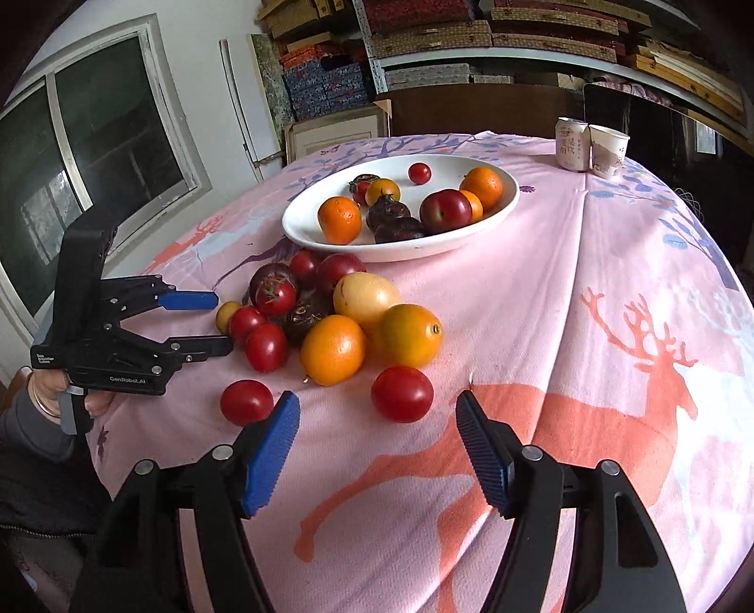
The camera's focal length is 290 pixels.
How wide is the red tomato seen at (401, 390), for grasping purposes?
[a] 1.8 inches
[b] 1.2 inches
[c] 0.7 inches
[b]
Depth estimate for the pink cloth, please.
[a] 7.6 inches
[b] 5.1 inches
[b]
Between the red tomato seen at (401, 390) and the white plate, which is nearer the lens?
[a] the white plate
[b] the red tomato
[b]
